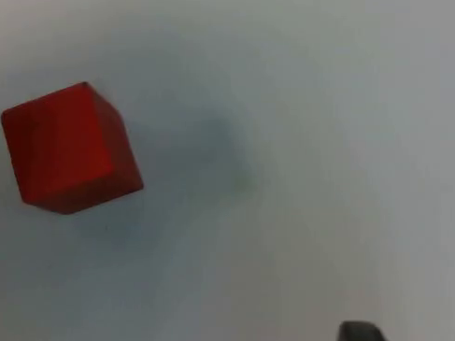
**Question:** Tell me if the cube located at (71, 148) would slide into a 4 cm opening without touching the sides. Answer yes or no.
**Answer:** no

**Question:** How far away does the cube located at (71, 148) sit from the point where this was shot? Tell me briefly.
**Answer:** Depth: 28.3 cm.

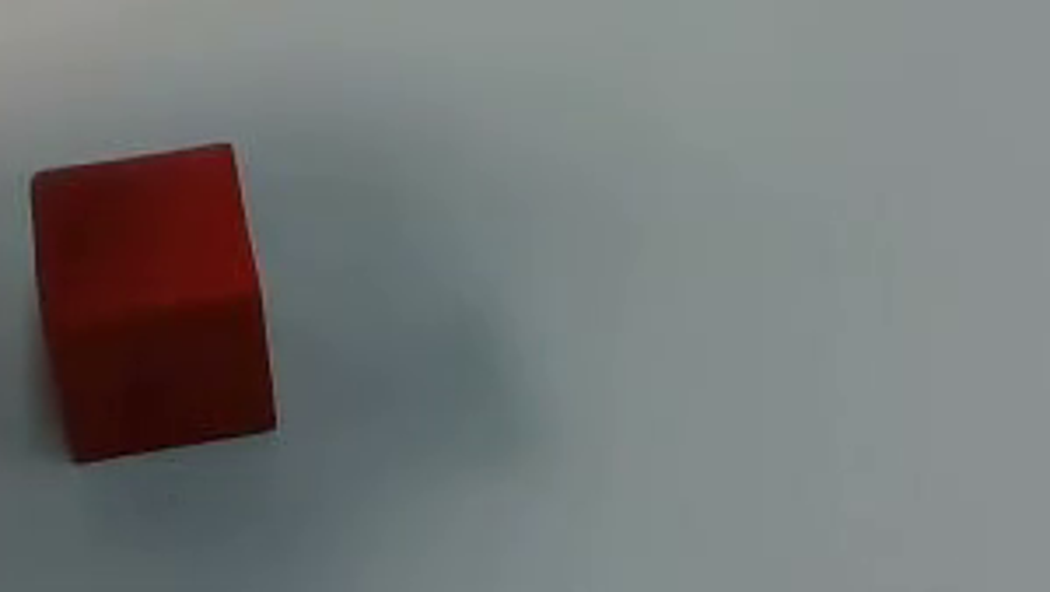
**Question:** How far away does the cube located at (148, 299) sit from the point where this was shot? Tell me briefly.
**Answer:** Depth: 46.2 cm.

